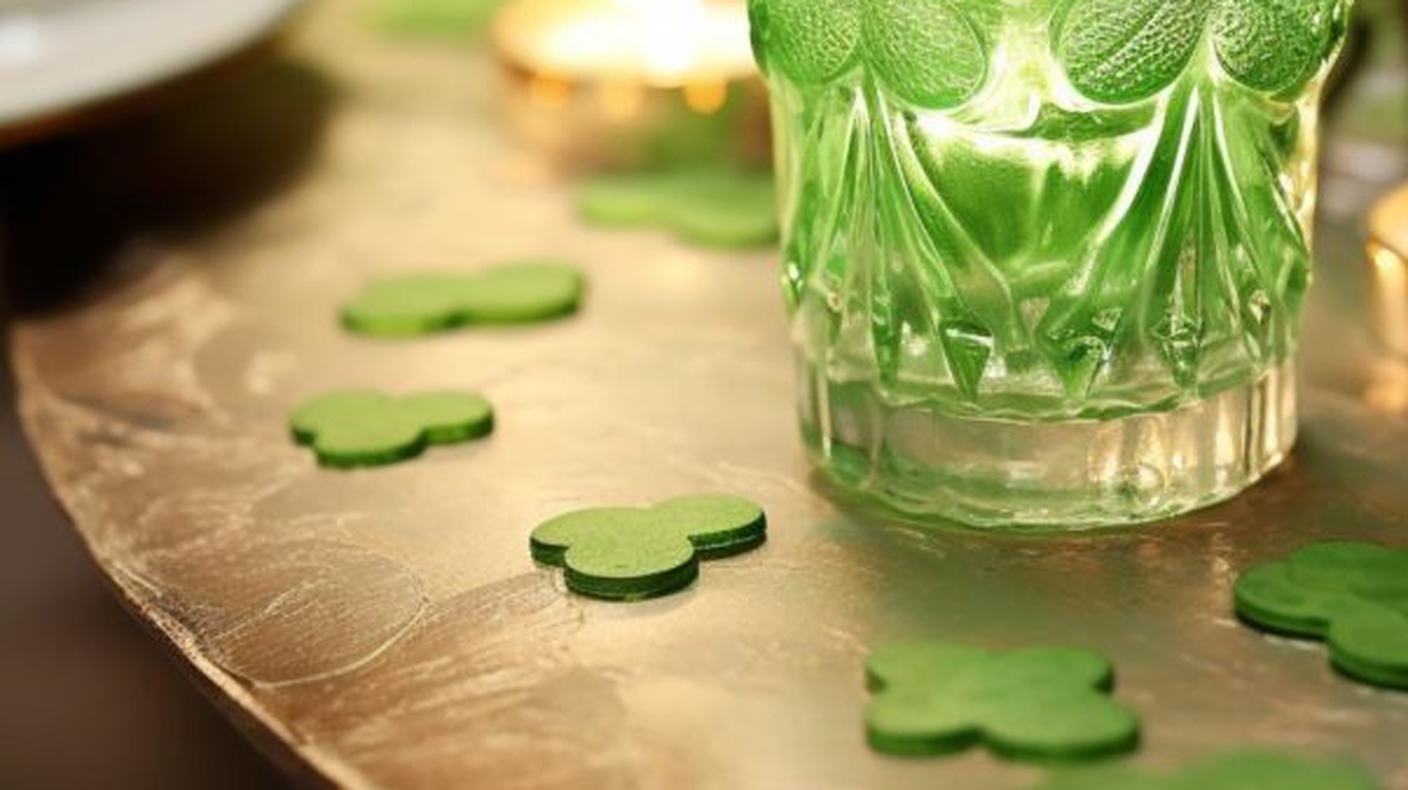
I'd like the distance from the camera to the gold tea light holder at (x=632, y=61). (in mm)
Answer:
I'd estimate 716 mm.
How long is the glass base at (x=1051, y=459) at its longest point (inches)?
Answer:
Around 2.2 in long.
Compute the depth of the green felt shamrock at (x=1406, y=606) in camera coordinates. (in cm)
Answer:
The camera is 54.9 cm from the green felt shamrock at (x=1406, y=606).
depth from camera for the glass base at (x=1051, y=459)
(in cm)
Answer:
Somewhere near 57.6 cm.
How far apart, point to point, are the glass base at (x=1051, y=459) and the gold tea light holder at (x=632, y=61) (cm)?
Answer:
Estimated: 15.4 cm.
